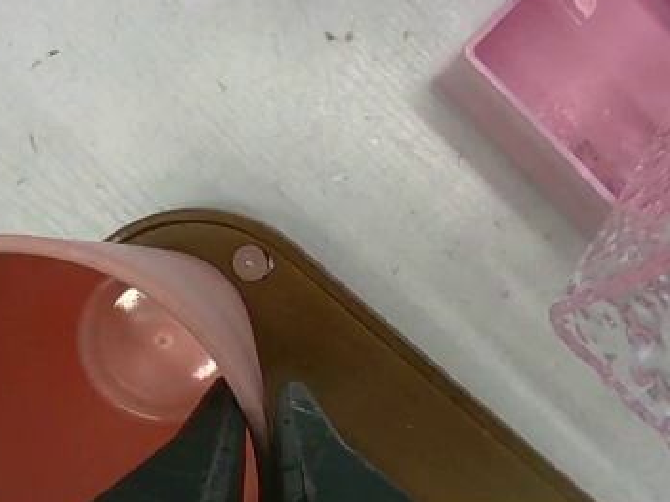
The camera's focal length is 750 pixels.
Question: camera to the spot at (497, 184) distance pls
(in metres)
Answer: About 0.269m.

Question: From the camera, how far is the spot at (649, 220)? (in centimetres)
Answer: The camera is 16.2cm from the spot at (649, 220).

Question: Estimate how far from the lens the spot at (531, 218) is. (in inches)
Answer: It's about 10.6in away.

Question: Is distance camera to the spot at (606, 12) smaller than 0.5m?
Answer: yes

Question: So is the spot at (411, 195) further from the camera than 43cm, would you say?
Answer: no

